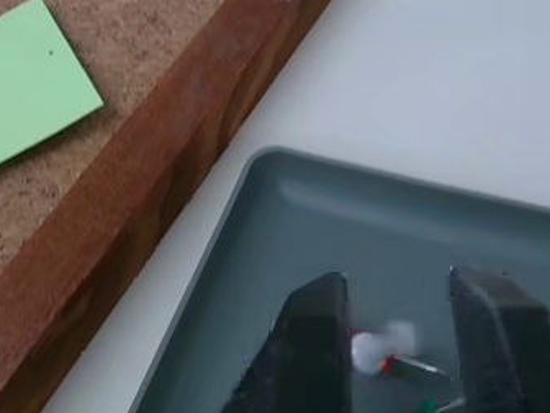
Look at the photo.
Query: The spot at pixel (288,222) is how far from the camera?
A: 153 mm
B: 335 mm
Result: A
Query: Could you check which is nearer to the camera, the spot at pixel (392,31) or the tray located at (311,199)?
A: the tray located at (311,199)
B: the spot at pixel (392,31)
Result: A
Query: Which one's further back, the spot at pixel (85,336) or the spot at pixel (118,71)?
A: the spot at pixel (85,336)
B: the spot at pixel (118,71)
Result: B
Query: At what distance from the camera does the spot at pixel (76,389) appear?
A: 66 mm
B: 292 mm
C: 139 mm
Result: C
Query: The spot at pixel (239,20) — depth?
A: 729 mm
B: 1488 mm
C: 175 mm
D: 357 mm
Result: C
